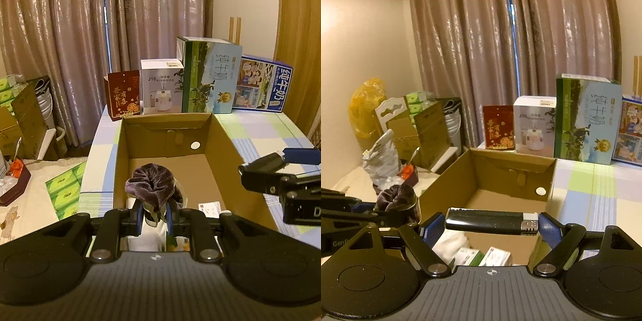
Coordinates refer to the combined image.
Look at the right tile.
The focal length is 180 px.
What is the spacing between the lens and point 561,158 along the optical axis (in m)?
0.582

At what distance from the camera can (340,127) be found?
3.891 ft

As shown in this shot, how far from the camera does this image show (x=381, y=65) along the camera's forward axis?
1.392 meters

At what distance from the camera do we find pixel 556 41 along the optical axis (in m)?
1.095

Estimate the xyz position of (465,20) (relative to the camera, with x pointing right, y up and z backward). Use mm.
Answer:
(-156, 1226, -1271)

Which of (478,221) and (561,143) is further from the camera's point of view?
(561,143)

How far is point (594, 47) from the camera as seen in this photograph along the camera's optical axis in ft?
3.288

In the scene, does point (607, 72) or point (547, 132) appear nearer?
point (547, 132)

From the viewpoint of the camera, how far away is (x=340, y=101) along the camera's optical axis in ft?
3.698

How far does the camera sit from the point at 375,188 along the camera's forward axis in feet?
3.265

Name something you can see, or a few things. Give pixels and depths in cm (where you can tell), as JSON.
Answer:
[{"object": "black lighter", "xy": [489, 221], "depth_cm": 13.4}, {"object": "checked tablecloth", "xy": [615, 197], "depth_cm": 39.5}, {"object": "box", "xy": [548, 183]}, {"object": "scrunchie", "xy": [398, 199], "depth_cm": 19.1}]

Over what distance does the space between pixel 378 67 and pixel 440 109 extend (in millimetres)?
802

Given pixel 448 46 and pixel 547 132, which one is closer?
pixel 547 132

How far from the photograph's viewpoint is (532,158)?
38.6 centimetres

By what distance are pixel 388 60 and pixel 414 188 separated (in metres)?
1.312

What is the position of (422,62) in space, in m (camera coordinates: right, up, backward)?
(-0.621, 1.019, -1.655)

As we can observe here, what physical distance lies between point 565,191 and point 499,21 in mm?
1404

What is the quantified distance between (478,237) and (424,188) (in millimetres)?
707
